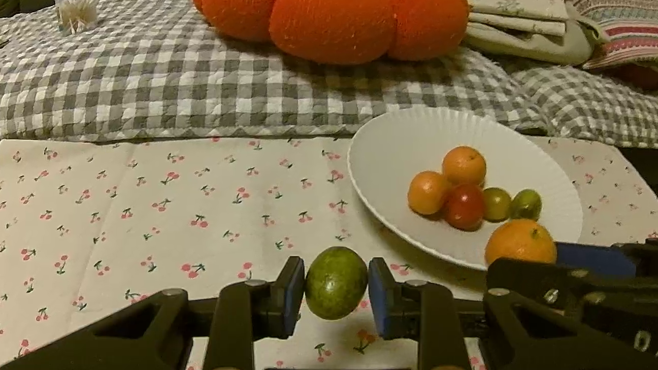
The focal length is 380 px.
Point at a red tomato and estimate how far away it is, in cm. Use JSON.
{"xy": [464, 203], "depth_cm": 28.7}
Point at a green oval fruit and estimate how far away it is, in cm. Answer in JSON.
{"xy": [337, 274], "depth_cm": 15.2}
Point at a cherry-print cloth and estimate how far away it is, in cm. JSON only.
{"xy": [69, 233], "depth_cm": 25.3}
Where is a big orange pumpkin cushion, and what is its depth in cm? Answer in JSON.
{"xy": [329, 8], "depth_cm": 34.0}
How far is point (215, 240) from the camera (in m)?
0.27
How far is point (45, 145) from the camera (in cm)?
31.7
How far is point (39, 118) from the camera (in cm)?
32.0
